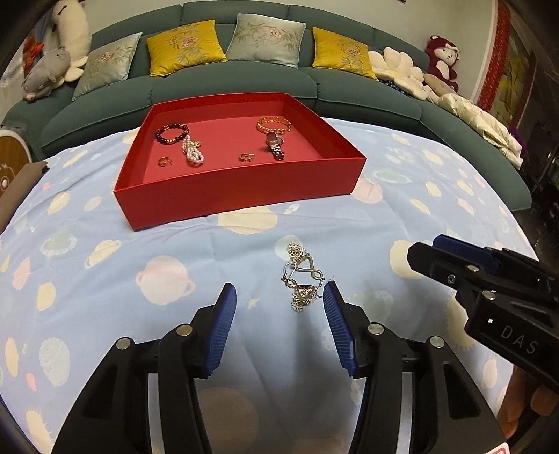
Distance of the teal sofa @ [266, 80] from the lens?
That's 723 mm.

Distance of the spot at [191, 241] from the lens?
That's 169 mm.

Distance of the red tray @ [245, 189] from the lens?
That's 183 mm.

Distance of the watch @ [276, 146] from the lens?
That's 272 mm.

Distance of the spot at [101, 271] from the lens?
That's 139 mm.

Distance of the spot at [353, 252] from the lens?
That's 186 mm.

